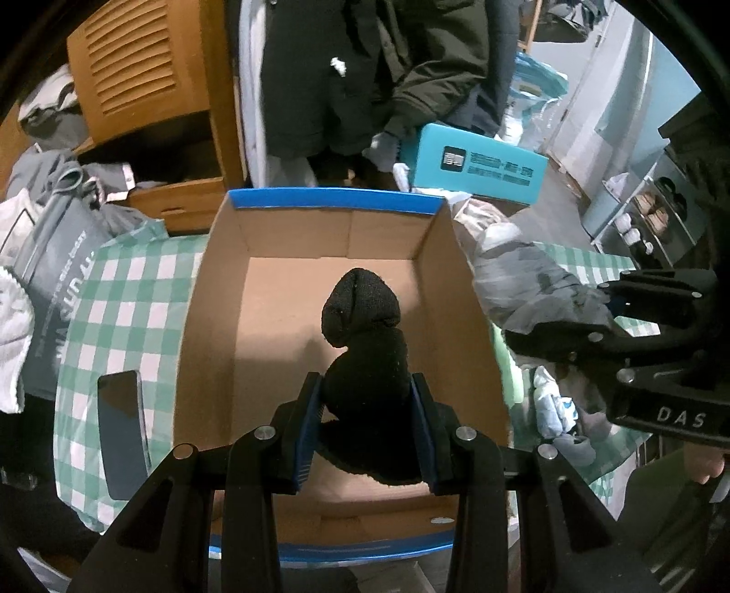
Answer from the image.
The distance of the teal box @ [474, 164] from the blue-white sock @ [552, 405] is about 47.2 cm.
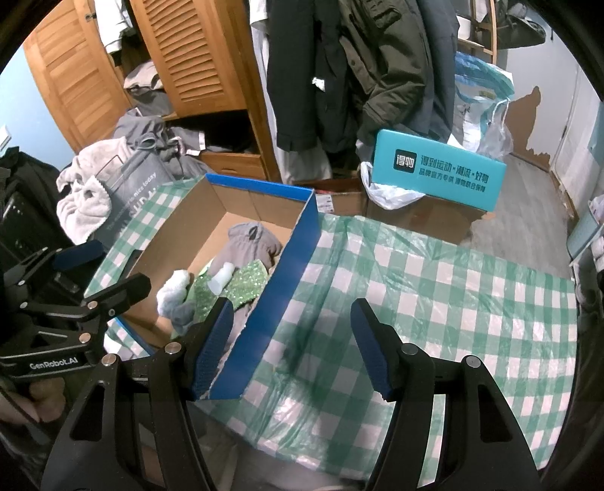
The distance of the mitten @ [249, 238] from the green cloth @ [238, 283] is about 9.0 cm.
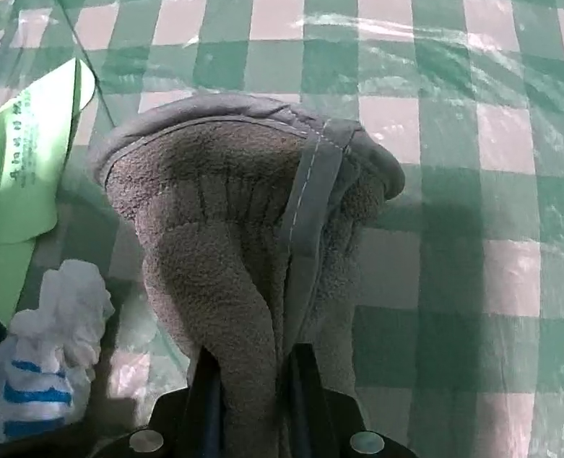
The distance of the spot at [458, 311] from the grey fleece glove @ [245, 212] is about 12.0 cm.
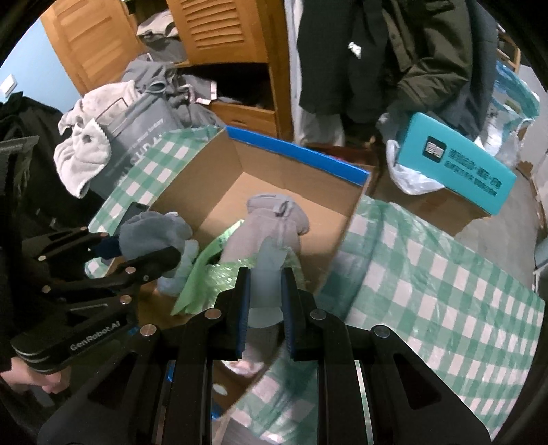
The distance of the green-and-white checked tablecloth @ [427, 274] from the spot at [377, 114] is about 40.7 cm.
